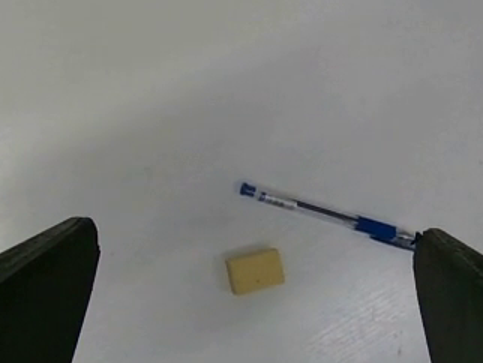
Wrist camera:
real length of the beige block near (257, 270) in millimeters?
34

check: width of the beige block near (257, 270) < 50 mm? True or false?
True.

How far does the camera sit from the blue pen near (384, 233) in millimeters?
404

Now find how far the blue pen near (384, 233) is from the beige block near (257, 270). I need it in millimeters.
96

